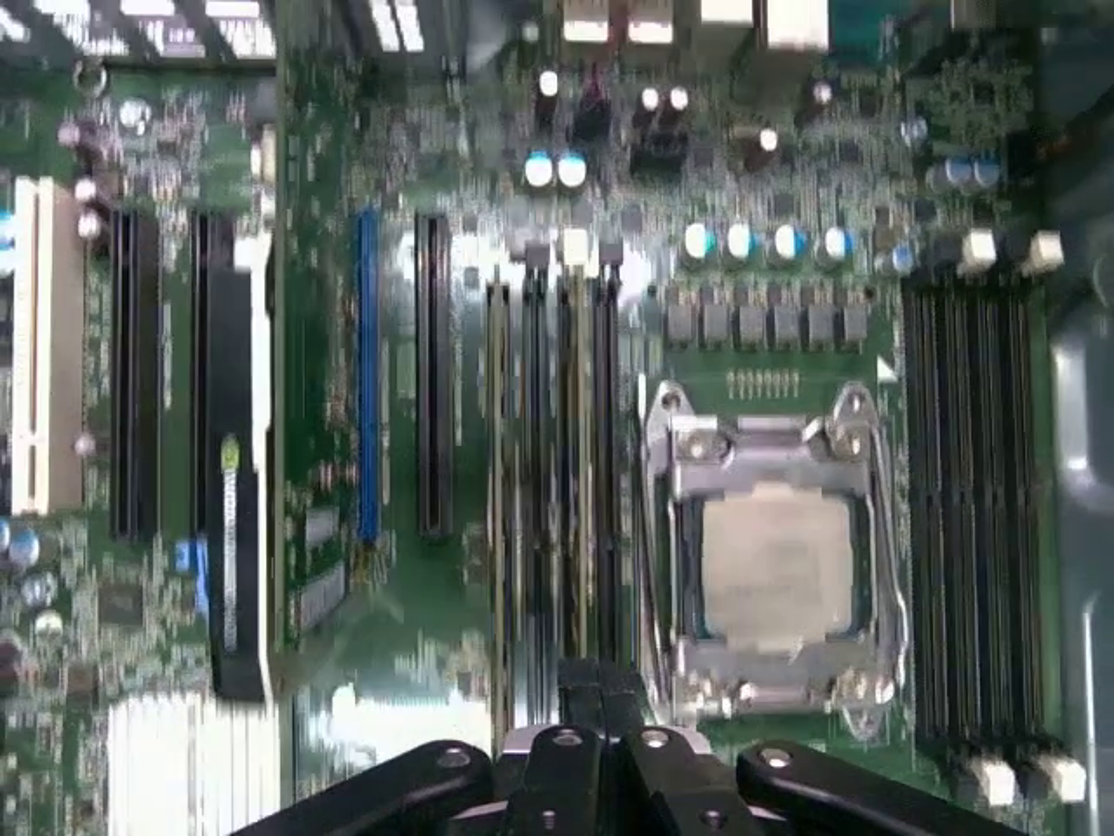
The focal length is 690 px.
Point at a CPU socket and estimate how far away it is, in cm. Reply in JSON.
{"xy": [771, 505], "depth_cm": 19.5}
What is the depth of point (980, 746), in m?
0.20
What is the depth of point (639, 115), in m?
0.20
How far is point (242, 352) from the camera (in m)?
0.12
